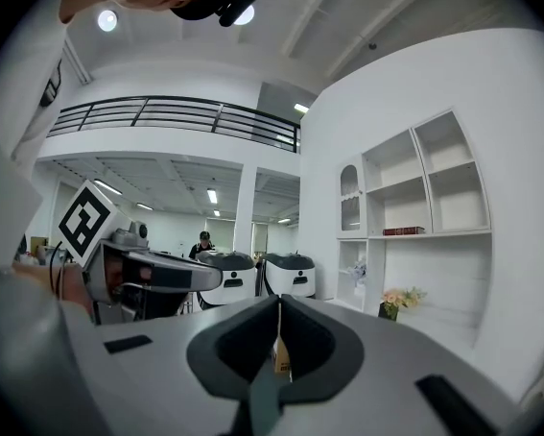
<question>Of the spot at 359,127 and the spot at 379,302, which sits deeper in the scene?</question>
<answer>the spot at 359,127</answer>
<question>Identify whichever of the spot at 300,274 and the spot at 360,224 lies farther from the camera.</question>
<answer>the spot at 300,274</answer>
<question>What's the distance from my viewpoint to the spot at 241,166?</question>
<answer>around 2.27 m</answer>
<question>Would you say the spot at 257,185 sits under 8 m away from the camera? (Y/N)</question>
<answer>Y</answer>
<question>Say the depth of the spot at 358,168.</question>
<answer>around 0.97 m</answer>
